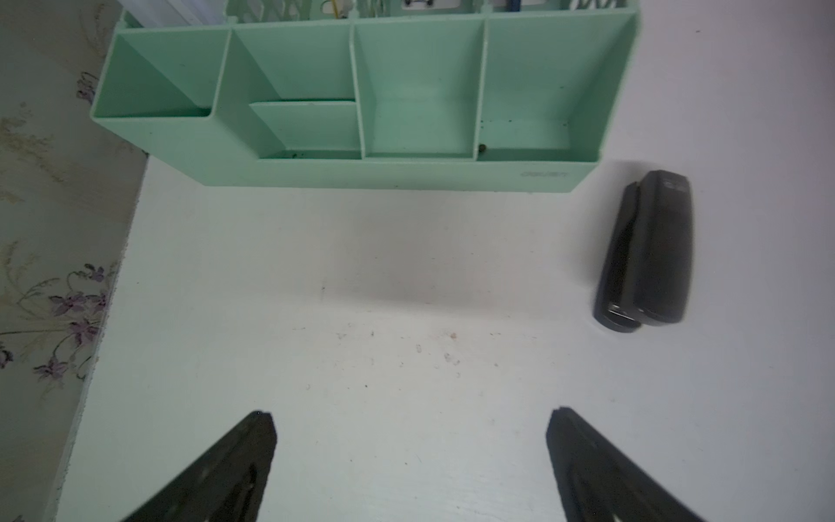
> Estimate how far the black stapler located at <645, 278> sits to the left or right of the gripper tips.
Probably 14.1 centimeters to the right.
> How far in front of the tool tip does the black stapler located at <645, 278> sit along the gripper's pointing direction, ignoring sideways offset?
9.1 centimeters more.
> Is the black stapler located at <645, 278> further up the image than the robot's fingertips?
Yes.
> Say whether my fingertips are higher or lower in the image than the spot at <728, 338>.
The fingertips are lower in the image.
